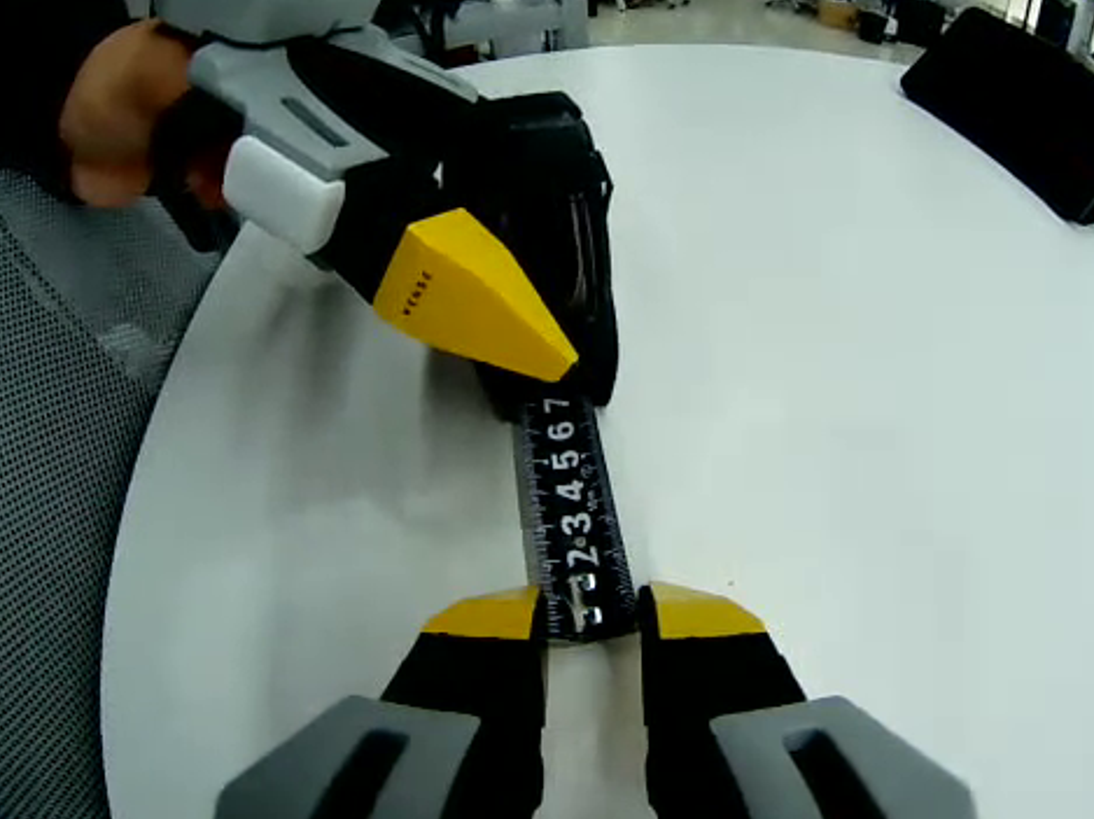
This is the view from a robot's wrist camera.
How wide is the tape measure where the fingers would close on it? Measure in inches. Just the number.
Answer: 0.9
